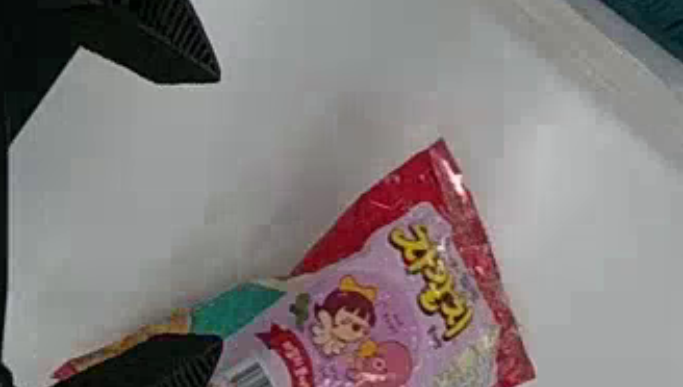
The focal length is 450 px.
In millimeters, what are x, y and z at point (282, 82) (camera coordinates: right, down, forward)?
(-39, -74, 309)

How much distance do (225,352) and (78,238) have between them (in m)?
0.108

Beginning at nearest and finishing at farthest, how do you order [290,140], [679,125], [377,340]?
[377,340] < [290,140] < [679,125]

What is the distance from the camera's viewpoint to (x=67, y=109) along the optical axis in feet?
0.880

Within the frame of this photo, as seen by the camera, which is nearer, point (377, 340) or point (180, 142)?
point (377, 340)

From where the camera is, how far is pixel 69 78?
0.888ft

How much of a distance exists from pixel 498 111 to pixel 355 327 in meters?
0.225

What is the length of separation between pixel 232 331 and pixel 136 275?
0.241ft

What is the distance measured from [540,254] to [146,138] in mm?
300

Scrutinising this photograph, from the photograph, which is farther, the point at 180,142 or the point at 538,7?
the point at 538,7

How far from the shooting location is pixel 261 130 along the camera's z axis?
0.301m

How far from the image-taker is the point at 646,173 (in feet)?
1.343

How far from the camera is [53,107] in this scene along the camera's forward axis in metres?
0.267

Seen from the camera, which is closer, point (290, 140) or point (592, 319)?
point (290, 140)

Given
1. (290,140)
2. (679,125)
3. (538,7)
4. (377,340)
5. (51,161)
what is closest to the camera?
(377,340)

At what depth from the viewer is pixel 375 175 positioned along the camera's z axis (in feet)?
1.053

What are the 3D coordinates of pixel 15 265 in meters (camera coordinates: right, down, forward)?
(-0.169, 0.038, 0.251)

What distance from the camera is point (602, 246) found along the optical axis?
380 mm

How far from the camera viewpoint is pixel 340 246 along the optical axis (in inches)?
10.76

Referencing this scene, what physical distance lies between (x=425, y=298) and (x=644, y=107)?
1.047 ft

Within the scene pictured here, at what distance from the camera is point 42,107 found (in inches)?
10.44

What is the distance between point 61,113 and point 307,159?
140 millimetres

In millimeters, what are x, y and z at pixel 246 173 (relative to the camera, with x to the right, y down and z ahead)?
(-59, -12, 294)
